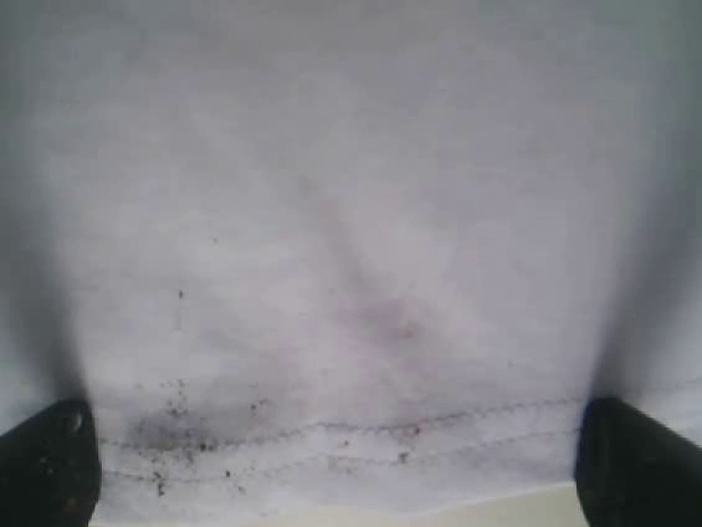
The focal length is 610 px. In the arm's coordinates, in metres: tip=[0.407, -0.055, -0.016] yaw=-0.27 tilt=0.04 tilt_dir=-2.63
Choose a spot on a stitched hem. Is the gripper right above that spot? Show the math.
Stitched hem: at (338, 454)
Where the gripper would land: (344, 438)
Gap right in the picture ≈ -0.001 m
Gap up in the picture ≈ -0.003 m
Picture right, in the arm's axes = (cos(yaw), sin(yaw)) = (cos(-0.27), sin(-0.27)) = (0.964, -0.267)
Picture up, in the arm's axes = (-sin(yaw), cos(yaw)) = (0.267, 0.964)
Move = gap right * picture right + gap up * picture up = -0.001 * (0.964, -0.267) + (-0.003) * (0.267, 0.964) = (-0.002, -0.003) m
Target = tip + move = (0.407, -0.055) + (-0.002, -0.003) = (0.405, -0.058) m
Length of the move = sqrt((-0.002)^2 + (-0.003)^2) = 0.004 m
Lined up (within 0.02 m)? 0.004 < 0.02, so yes
